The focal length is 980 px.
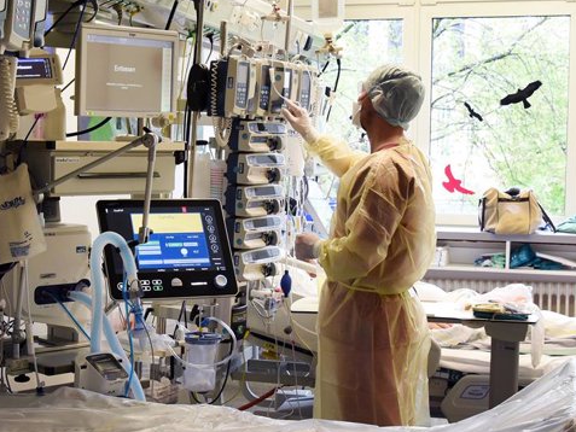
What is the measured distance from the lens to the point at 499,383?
3640 mm

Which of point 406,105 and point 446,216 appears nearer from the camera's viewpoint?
point 406,105

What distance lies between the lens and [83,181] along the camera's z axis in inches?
106

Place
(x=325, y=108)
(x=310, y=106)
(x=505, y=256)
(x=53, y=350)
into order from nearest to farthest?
1. (x=53, y=350)
2. (x=310, y=106)
3. (x=325, y=108)
4. (x=505, y=256)

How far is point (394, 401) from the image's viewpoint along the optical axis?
307cm

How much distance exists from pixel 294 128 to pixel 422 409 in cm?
113

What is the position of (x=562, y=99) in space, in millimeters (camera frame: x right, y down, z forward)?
(1860, -791, 6727)

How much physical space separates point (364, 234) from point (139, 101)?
762 millimetres

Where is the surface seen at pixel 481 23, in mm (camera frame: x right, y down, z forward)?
(1337, -1333, 6860)

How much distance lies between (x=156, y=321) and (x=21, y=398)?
1.08m

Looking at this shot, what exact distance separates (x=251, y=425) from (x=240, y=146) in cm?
165

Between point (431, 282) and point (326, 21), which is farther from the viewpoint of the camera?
point (431, 282)

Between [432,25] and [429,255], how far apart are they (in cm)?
412

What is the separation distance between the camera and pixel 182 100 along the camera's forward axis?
11.5 ft

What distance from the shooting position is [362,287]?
121 inches

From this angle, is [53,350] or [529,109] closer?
[53,350]

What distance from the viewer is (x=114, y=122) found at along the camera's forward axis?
354 centimetres

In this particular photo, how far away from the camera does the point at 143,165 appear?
9.38 ft

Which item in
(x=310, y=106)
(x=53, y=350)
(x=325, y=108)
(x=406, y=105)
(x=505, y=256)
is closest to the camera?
(x=53, y=350)

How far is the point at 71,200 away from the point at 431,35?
3.43 metres

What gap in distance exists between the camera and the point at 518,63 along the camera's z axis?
6.78m

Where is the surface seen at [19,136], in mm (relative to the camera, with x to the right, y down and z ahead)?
(-712, -210, 2604)

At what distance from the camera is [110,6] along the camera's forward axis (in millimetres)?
3209
